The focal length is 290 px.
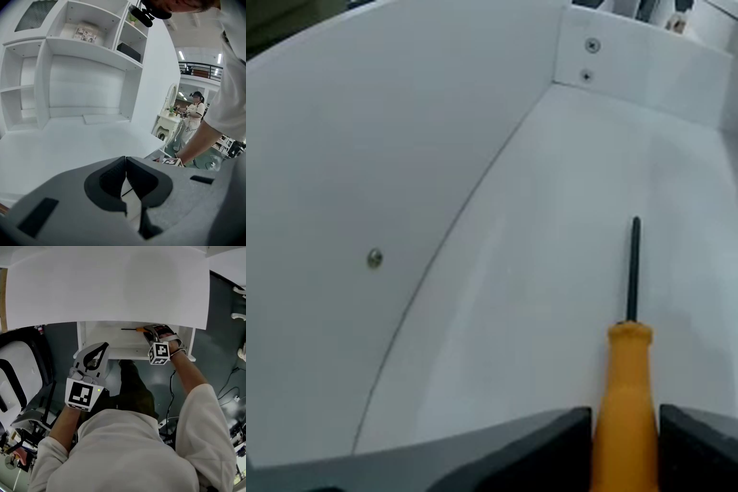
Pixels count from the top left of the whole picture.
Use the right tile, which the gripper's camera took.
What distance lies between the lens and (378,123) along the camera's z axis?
3.98 inches

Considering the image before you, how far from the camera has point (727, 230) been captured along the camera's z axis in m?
0.148

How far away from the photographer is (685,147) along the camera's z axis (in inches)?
8.13

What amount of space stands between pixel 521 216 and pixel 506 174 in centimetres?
4.0

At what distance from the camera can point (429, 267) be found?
6.21 inches

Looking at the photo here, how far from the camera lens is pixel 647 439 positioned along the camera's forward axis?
7.8 cm

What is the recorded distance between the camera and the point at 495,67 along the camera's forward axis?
16.5 centimetres

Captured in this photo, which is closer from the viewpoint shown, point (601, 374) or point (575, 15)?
point (601, 374)

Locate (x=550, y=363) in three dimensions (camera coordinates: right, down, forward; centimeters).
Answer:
(2.2, 5.1, 11.9)

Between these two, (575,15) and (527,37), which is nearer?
(527,37)

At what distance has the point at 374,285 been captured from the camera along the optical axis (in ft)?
0.392

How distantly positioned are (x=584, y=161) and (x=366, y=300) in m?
0.162

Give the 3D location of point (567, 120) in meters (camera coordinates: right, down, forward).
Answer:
(0.057, -0.108, 0.235)

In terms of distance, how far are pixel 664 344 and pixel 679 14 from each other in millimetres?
771

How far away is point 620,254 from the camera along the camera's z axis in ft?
0.484

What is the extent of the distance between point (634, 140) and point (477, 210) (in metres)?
0.144

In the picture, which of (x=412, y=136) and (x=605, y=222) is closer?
(x=412, y=136)
